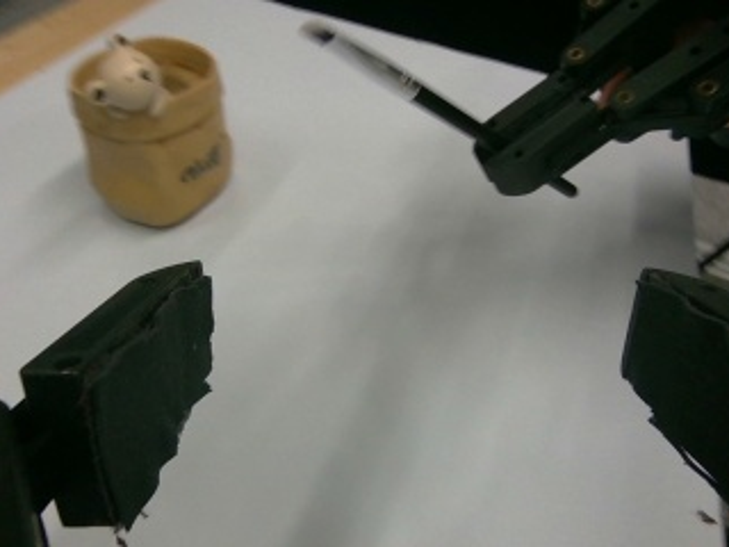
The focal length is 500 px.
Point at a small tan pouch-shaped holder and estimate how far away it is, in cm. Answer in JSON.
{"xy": [158, 153], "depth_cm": 25.7}
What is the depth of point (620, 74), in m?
0.174
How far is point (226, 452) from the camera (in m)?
0.217
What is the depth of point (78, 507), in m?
0.065
